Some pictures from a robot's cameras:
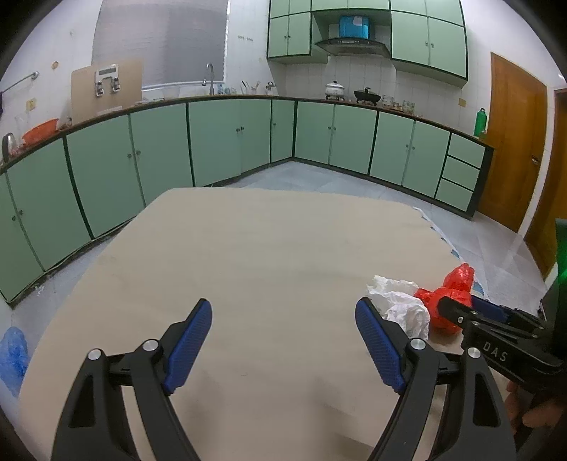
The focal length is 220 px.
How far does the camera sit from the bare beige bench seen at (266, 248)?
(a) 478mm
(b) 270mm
(b)
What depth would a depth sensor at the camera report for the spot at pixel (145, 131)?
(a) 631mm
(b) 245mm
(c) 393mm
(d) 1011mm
(d)
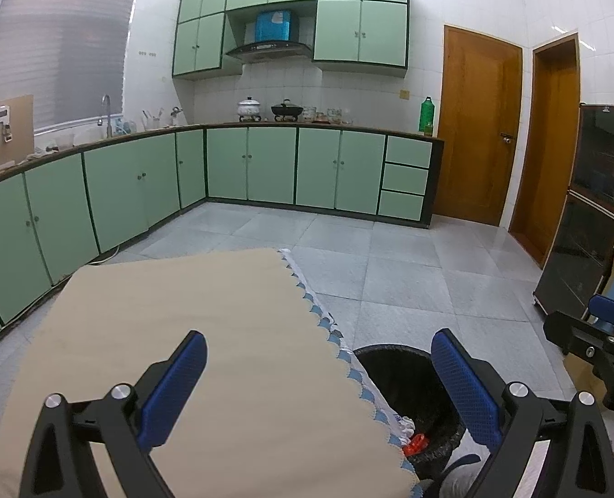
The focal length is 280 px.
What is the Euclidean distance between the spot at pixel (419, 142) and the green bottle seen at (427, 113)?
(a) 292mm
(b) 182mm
(a)
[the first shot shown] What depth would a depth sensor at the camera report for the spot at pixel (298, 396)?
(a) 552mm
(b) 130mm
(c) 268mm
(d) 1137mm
(b)
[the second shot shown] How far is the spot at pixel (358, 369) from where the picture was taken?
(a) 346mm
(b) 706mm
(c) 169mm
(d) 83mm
(a)
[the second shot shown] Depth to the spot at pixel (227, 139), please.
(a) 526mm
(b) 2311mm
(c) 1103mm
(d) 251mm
(b)
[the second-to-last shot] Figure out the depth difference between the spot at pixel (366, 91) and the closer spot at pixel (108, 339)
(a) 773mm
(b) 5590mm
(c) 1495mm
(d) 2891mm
(c)
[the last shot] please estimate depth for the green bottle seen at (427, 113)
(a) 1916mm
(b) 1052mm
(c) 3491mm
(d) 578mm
(a)
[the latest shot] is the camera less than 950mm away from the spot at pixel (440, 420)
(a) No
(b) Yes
(b)
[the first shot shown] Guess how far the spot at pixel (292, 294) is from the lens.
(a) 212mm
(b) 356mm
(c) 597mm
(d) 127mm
(a)
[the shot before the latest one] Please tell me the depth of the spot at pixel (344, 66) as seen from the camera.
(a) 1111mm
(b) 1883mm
(b)
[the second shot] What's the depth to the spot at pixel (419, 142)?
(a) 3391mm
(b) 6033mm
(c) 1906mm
(c)
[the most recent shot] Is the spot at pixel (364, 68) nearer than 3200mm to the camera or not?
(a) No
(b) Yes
(b)
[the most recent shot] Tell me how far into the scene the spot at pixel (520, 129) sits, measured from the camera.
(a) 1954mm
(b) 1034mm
(a)
